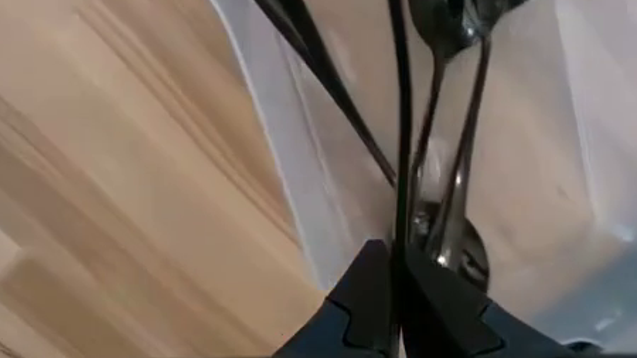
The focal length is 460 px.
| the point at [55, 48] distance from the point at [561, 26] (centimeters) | 22.3 |
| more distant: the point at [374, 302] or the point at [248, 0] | point at [248, 0] |
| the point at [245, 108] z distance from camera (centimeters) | 21.1 |
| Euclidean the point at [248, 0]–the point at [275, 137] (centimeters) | 6.0 |
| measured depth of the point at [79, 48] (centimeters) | 21.2 |
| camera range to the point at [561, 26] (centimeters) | 19.0 |
